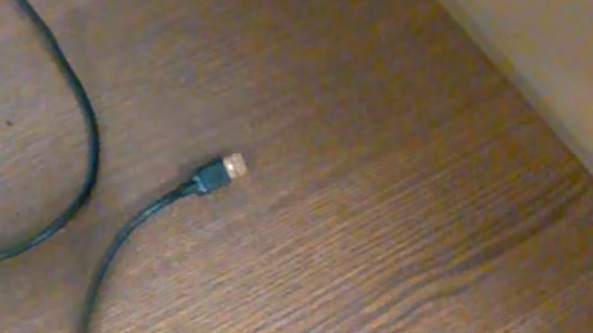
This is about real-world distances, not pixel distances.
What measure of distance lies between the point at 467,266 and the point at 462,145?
73mm

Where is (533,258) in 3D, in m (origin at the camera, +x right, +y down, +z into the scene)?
(0.125, 0.050, 0.326)

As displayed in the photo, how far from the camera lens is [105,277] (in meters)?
0.304

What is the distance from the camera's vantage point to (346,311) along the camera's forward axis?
0.305 metres

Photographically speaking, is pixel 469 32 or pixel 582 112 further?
pixel 469 32

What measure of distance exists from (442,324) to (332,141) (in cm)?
11.7

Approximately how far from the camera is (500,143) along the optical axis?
0.357m

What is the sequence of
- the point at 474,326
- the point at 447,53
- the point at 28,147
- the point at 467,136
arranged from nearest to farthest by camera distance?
the point at 474,326, the point at 28,147, the point at 467,136, the point at 447,53

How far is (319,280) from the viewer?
0.311 m

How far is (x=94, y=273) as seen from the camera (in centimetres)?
30.5

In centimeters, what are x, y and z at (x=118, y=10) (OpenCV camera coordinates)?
(-11.8, -10.3, 38.6)

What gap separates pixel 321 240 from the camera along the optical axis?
32.2 centimetres

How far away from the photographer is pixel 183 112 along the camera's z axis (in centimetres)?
35.3

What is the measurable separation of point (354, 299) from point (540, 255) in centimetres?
10.4

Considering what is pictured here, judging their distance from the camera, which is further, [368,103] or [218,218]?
[368,103]

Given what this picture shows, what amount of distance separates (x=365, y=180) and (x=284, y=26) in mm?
118

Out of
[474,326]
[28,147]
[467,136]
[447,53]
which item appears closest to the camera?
[474,326]

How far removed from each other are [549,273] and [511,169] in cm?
6.2

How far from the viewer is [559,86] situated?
1.167ft

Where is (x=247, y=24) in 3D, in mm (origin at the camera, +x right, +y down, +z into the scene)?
(-32, -91, 387)

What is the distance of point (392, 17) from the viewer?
1.298 ft

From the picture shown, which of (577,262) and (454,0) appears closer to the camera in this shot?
(577,262)
